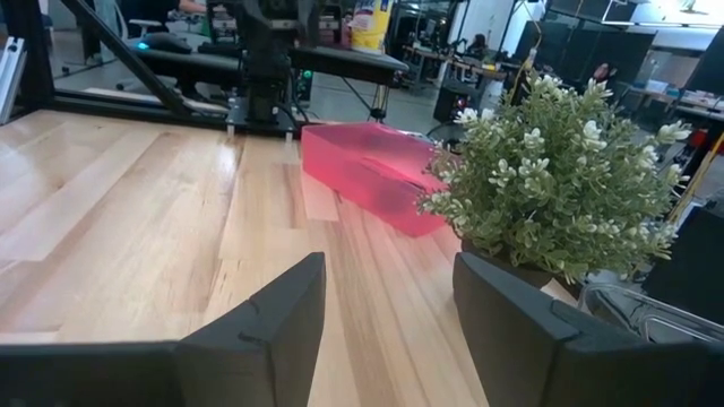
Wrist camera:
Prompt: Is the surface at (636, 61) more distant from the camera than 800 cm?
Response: No.

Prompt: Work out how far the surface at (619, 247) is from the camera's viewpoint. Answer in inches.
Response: 9.8

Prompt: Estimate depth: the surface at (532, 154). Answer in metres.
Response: 0.241

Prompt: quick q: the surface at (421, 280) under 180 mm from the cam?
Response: No.

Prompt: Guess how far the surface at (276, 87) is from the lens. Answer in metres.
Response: 0.685

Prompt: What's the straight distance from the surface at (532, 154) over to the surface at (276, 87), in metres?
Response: 0.551

